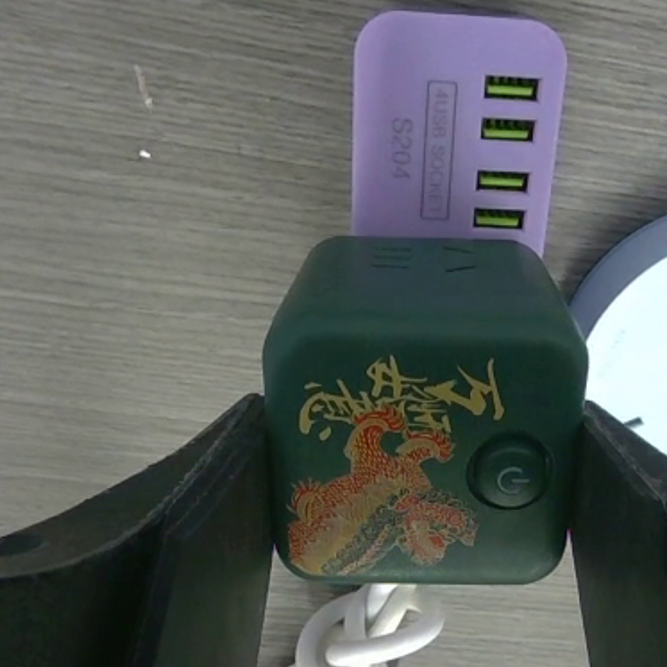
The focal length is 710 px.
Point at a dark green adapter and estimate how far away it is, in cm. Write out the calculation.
Pixel: (426, 360)
Endpoints: (267, 410), (582, 410)
Span in pixels = 582 - 267 = 315 px
Actual span ~ 5.3 cm
Depth = focal length * actual span / span in pixels = 710 * 5.3 / 315 = 11.9 cm
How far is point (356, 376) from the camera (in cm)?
11.6
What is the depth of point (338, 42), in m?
0.18
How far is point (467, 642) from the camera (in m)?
0.28
